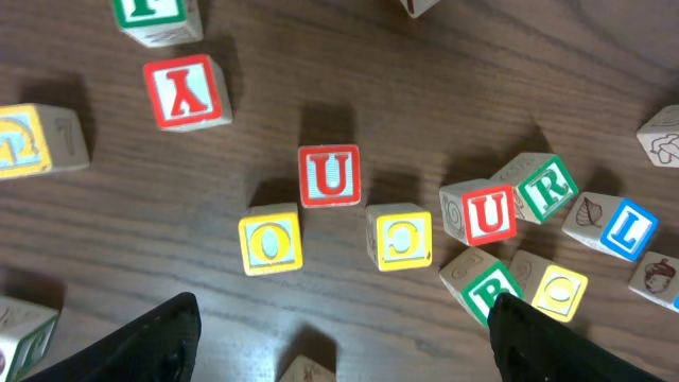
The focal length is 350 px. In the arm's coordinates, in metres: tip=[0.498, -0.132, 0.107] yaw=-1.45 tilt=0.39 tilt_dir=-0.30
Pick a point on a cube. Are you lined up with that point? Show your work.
Cube: pixel (185, 80)
Spot straight below the gripper: (309, 228)
Offset right in the picture: about -0.060 m
Offset up in the picture: about 0.078 m
Picture right, in the arm's axes = (cos(yaw), sin(yaw)) = (cos(-1.45), sin(-1.45)) = (0.121, -0.993)
Picture up, in the arm's axes = (-sin(yaw), cos(yaw)) = (0.993, 0.121)
Move = offset right * picture right + offset up * picture up = -0.060 * (0.121, -0.993) + 0.078 * (0.993, 0.121) = (0.070, 0.069) m
Goal = tip + move = (0.498, -0.132) + (0.070, 0.069) = (0.568, -0.063) m
Distance to move = sqrt(0.070^2 + 0.069^2) = 0.098 m
Lined up (within 0.02 m)? 0.098 >= 0.02, so no
